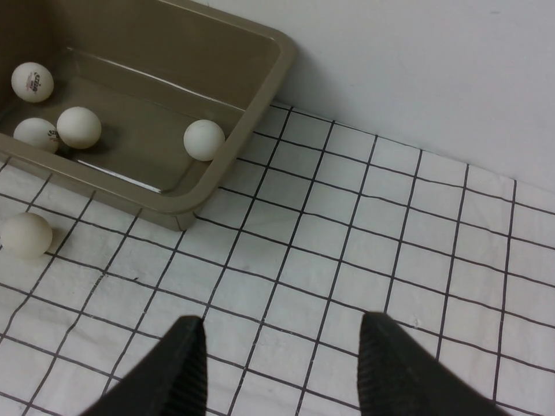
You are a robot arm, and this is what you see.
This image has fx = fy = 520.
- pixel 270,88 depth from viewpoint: 46.3 centimetres
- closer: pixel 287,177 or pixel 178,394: pixel 178,394
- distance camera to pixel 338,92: 53.8 centimetres
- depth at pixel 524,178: 53.1 centimetres
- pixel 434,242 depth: 48.9 centimetres
